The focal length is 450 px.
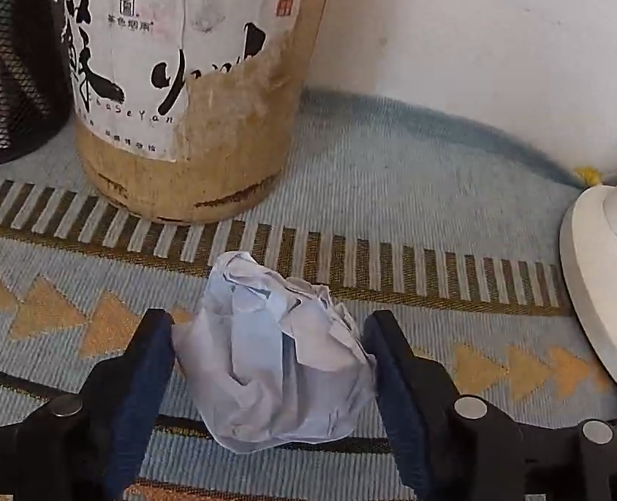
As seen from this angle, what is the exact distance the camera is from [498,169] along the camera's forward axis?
0.243 m

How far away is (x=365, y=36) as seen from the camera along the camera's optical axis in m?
0.205

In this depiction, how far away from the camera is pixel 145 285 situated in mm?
155

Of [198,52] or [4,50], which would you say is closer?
[198,52]

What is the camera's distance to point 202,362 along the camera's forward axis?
11.2cm

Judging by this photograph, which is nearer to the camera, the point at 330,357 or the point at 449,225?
the point at 330,357

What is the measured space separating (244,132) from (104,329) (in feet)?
0.273

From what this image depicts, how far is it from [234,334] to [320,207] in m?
0.097

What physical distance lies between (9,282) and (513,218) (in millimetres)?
237

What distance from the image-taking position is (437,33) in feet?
0.662

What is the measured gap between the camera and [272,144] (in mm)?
167

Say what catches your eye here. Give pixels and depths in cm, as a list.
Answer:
- crumpled paper ball [275,360]: 11.1 cm

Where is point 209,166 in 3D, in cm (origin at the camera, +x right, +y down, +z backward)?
(-3.5, -2.9, -15.3)

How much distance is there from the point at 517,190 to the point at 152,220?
19.5 cm

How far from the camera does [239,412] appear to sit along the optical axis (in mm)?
109

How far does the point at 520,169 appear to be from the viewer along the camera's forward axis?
0.817 feet

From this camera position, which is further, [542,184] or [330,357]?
[542,184]

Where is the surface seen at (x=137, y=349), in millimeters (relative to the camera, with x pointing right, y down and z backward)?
(-38, 23, -95)
